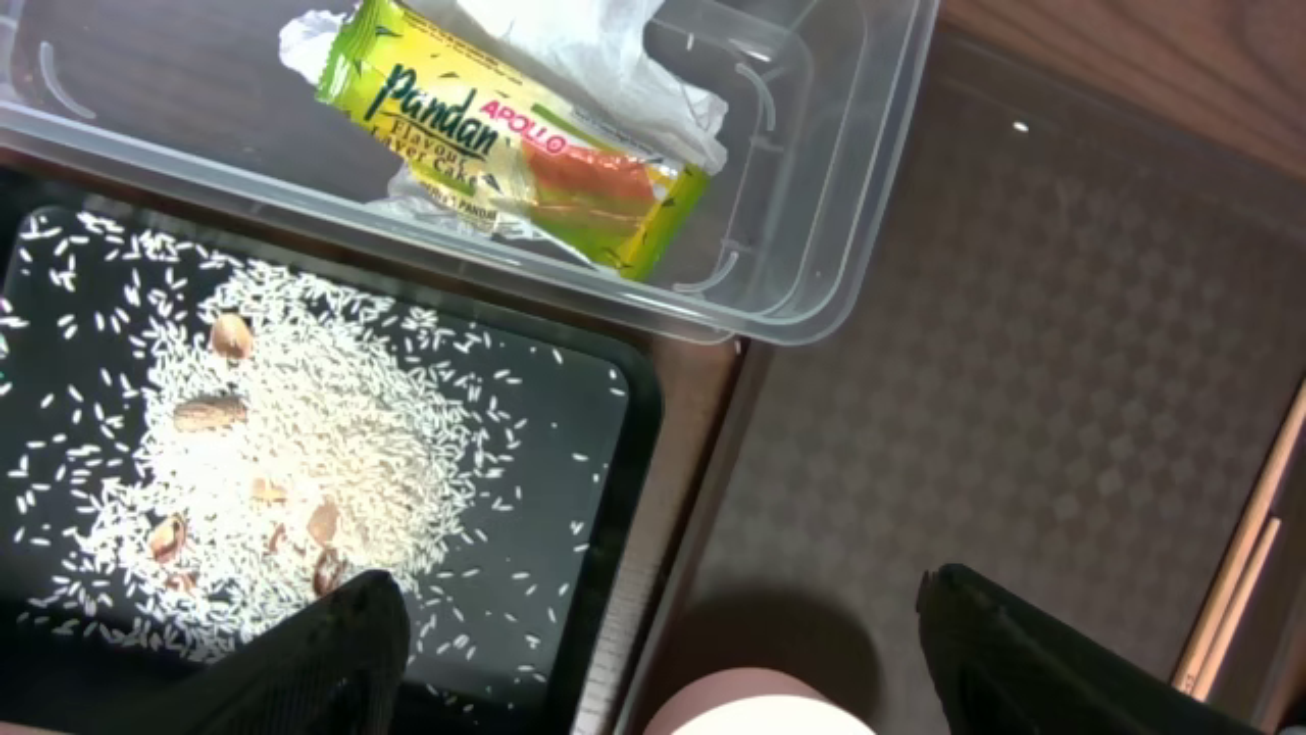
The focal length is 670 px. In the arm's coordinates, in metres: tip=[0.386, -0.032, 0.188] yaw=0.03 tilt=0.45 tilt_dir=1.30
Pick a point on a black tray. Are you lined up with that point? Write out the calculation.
Black tray: at (596, 421)
Spot straight below the gripper: (592, 434)
Gap right in the image ~ 0.001 m
Gap up in the image ~ 0.006 m
Image right, in the arm's axes = (cos(yaw), sin(yaw)) = (cos(0.03), sin(0.03)) = (1.000, 0.030)
Image up, in the arm's axes = (-sin(yaw), cos(yaw)) = (-0.030, 1.000)
Move = gap right * image right + gap up * image up = 0.001 * (1.000, 0.030) + 0.006 * (-0.030, 1.000) = (0.001, 0.006) m
Target = tip + move = (0.386, -0.032) + (0.001, 0.006) = (0.387, -0.026) m
Distance to move = sqrt(0.001**2 + 0.006**2) = 0.006 m
Lined up (within 0.02 m)? 0.006 < 0.02, so yes
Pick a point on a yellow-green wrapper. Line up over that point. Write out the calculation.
Yellow-green wrapper: at (511, 154)
Spot straight below the gripper: (592, 434)
Gap right in the image ~ -0.033 m
Gap up in the image ~ 0.109 m
Image right, in the arm's axes = (cos(yaw), sin(yaw)) = (cos(0.03), sin(0.03)) = (1.000, 0.030)
Image up, in the arm's axes = (-sin(yaw), cos(yaw)) = (-0.030, 1.000)
Move = gap right * image right + gap up * image up = -0.033 * (1.000, 0.030) + 0.109 * (-0.030, 1.000) = (-0.036, 0.108) m
Target = tip + move = (0.386, -0.032) + (-0.036, 0.108) = (0.350, 0.076) m
Distance to move = sqrt((-0.036)**2 + 0.108**2) = 0.114 m
Lined up before the move (within 0.02 m)? 0.114 >= 0.02, so no
